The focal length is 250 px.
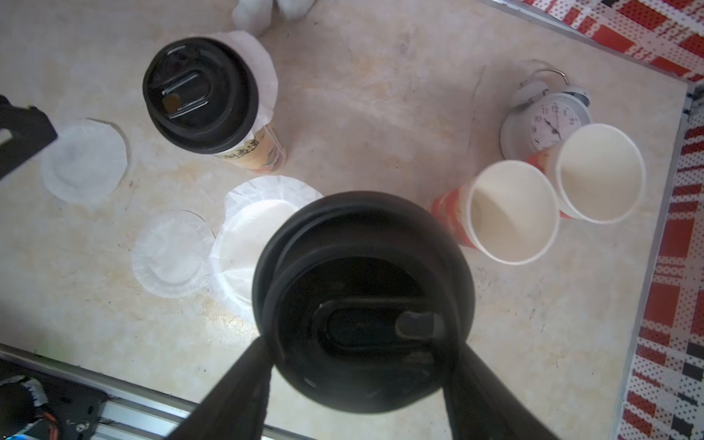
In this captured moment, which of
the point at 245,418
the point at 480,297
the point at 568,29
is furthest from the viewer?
the point at 568,29

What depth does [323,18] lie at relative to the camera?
39.7 cm

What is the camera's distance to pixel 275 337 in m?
0.089

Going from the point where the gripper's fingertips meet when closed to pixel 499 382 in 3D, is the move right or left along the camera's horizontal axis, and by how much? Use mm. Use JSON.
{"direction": "right", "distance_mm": 42}

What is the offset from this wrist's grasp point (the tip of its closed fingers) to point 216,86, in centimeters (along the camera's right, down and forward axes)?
(-11.0, -14.6, 10.0)

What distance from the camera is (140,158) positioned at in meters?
0.370

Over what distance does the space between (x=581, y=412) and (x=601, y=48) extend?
1.871 feet

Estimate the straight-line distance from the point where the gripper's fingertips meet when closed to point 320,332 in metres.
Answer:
0.017

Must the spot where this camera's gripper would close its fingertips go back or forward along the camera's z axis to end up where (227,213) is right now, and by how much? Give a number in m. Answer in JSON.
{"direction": "forward", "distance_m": 0.112}

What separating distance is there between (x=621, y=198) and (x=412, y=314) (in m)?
0.282

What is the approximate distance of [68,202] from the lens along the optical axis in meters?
0.360

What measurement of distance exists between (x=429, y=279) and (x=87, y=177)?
508mm

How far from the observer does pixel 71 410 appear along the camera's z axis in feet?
1.104

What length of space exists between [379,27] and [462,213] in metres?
0.340

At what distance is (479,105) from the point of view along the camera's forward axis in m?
0.406

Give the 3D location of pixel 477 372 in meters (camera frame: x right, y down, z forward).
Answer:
(0.038, 0.045, 0.077)

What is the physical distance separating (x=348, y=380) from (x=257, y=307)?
0.144 ft

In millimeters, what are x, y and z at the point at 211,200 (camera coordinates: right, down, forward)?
(-217, -23, 373)

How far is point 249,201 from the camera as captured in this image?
0.207 meters

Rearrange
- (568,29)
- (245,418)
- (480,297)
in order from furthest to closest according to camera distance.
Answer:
1. (568,29)
2. (480,297)
3. (245,418)

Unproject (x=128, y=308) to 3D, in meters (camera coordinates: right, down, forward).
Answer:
(-0.331, 0.126, 0.359)

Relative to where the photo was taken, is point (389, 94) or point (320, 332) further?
point (389, 94)

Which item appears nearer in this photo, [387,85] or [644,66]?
[387,85]

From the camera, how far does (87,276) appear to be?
0.357 m

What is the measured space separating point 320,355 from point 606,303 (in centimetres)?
53.2

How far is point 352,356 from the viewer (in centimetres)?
9.3
